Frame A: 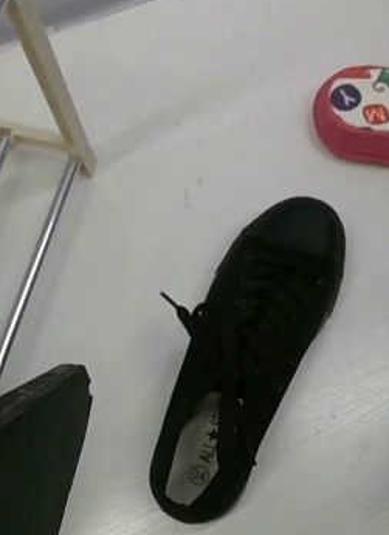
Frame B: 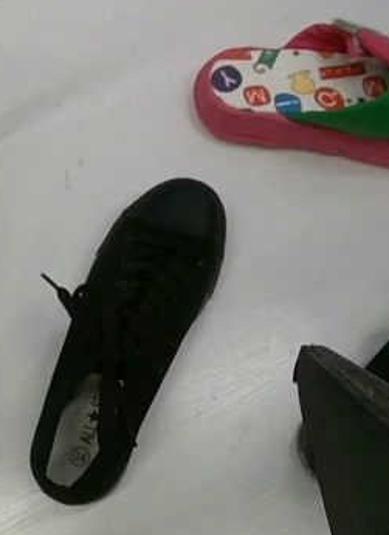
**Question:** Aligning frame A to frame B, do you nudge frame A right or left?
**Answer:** Left.

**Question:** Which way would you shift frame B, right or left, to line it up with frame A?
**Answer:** Right.

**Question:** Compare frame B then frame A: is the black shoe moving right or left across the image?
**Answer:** Right.

